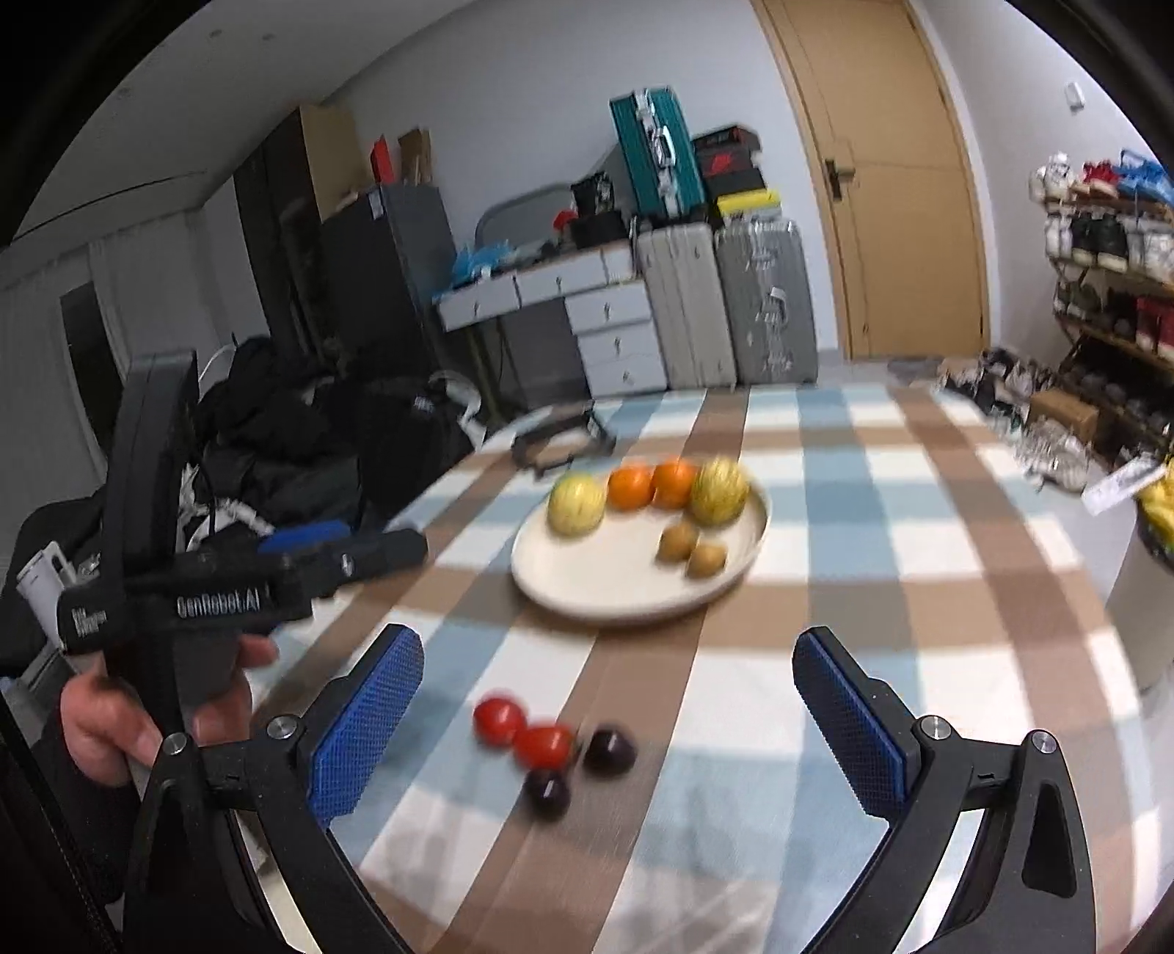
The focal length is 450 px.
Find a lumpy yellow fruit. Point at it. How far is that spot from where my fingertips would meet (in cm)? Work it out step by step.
Where the fingertips would meet: at (612, 632), depth ≈ 12.9 cm
Lumpy yellow fruit: at (577, 505), depth ≈ 35.9 cm
Forward = object depth − fingertip depth = 35.9 − 12.9 = 23.0 cm
Right of the fingertips ≈ -2.6 cm
Down from the fingertips ≈ -3.9 cm
Straight-line distance = √(forward² + right² + down²) = √(23.0² + (-2.6)² + (-3.9)²) = 23.5 cm
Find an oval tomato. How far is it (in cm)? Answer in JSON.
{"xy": [499, 717], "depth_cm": 20.9}
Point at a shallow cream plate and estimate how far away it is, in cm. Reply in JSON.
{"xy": [601, 577], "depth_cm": 32.5}
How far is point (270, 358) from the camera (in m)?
0.68
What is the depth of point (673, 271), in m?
1.57
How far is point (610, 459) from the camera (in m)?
0.51
